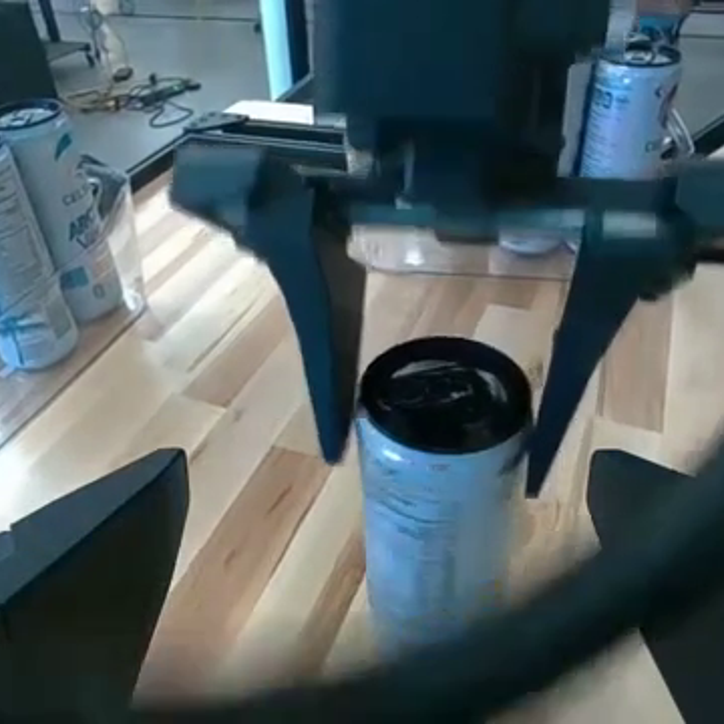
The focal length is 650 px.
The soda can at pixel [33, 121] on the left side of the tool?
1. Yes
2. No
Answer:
1
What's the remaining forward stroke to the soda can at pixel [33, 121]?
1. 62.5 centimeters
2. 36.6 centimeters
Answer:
2
